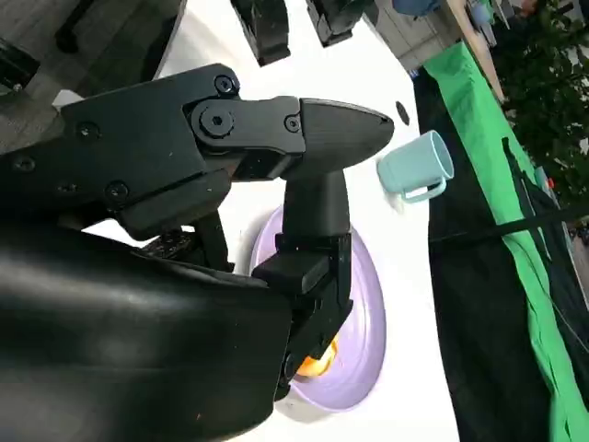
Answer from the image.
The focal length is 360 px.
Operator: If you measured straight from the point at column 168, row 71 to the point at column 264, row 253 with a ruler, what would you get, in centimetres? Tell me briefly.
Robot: Just about 17.1 cm.
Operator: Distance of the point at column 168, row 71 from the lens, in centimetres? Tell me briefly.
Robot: Roughly 29.7 cm from the viewpoint.
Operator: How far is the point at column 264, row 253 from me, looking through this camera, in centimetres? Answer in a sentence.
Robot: It's roughly 28.8 cm from the lens.
